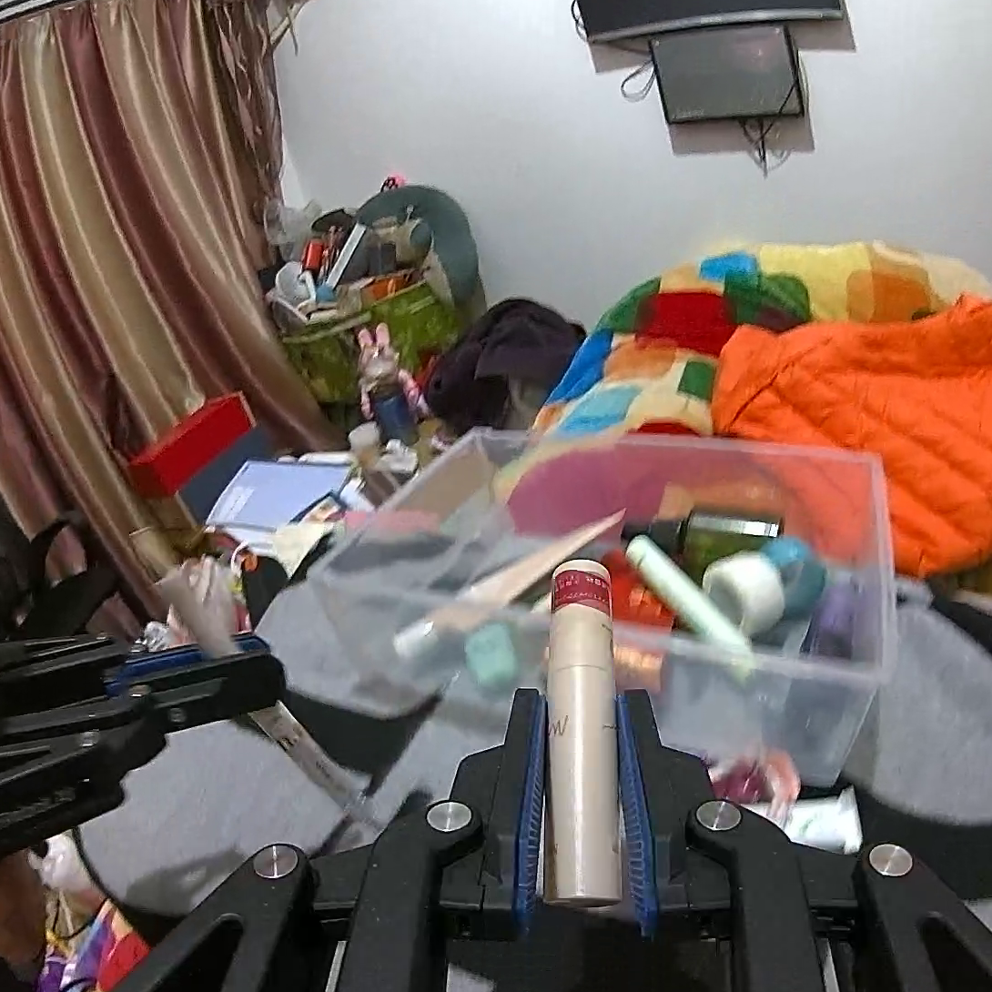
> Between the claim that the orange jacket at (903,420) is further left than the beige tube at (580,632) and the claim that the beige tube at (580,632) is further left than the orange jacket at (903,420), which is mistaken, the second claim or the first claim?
the first claim
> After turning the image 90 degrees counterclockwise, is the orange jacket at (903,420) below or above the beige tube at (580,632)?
above
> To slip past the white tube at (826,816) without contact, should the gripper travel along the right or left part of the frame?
left
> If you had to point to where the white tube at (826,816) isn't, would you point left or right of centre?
left
